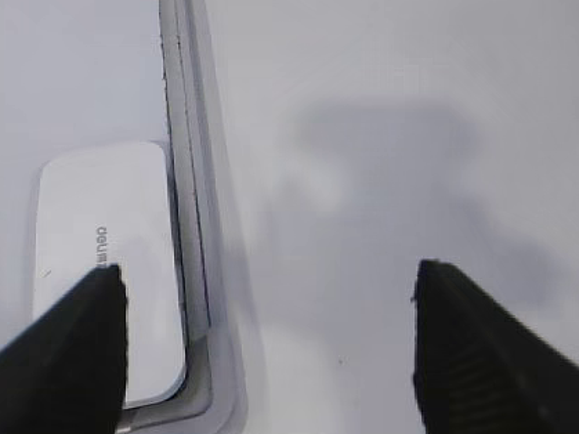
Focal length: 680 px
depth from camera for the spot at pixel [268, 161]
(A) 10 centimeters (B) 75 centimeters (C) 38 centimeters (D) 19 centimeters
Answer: (C)
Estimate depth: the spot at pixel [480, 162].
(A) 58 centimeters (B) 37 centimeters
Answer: (B)
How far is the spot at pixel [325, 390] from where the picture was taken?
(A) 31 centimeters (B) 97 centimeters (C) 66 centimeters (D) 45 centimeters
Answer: (A)
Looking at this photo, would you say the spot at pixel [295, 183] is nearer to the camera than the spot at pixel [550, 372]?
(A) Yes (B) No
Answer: (B)
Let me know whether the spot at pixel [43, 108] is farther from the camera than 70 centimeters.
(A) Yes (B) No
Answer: (B)
